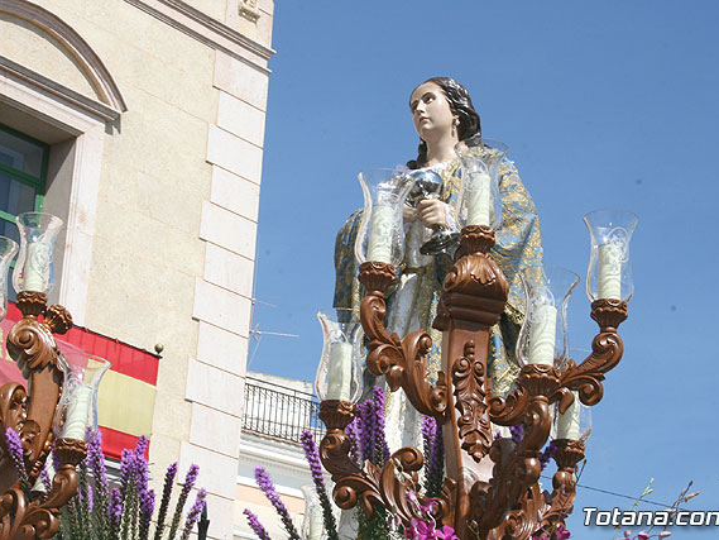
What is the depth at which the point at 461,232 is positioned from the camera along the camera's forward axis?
5.53 m

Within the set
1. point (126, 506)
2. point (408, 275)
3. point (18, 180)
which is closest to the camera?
point (126, 506)

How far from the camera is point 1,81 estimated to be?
11.0 metres

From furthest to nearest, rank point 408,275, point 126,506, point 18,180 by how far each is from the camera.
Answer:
point 18,180
point 408,275
point 126,506

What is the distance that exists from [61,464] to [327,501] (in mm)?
1083

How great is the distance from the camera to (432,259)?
6496 millimetres

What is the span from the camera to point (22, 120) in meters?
11.3

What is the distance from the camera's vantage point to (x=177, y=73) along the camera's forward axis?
1240 cm

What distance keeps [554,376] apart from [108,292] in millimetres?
6568

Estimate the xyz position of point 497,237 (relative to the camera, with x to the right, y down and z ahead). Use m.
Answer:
(0.57, -0.13, 6.48)

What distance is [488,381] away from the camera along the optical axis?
5443mm

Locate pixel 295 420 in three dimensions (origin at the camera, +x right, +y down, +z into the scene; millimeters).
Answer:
(-1010, 2358, 24709)

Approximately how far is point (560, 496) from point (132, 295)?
21.8 feet

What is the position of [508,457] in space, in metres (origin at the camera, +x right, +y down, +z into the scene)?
(0.48, 0.61, 5.12)

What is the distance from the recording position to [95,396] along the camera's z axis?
5883 millimetres

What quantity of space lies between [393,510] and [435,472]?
0.24 meters

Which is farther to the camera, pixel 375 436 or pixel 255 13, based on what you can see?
pixel 255 13

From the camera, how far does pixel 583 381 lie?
212 inches

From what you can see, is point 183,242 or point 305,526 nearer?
point 305,526

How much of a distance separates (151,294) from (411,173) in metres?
5.65

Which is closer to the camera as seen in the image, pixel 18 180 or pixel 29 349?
pixel 29 349

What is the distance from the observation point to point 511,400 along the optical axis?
5.33 metres

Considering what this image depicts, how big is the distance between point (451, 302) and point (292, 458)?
18.1 m
